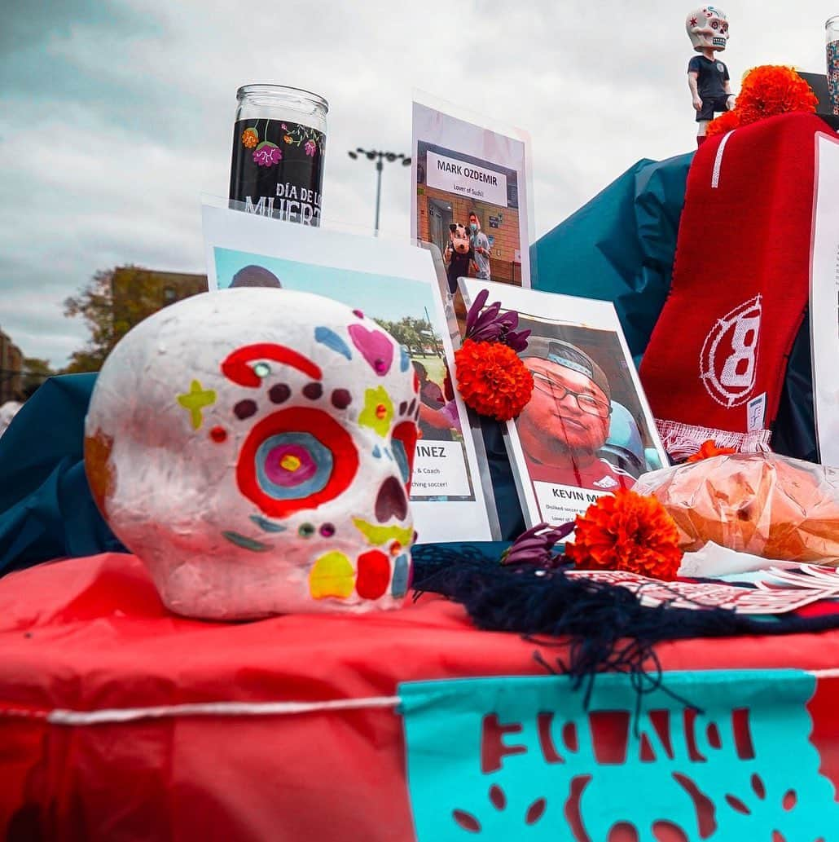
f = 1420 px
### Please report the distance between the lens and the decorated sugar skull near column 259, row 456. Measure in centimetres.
83.7

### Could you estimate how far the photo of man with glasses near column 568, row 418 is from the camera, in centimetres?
118.9

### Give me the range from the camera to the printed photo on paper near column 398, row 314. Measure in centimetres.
115.8

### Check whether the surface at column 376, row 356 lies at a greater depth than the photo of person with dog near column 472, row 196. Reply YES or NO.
NO

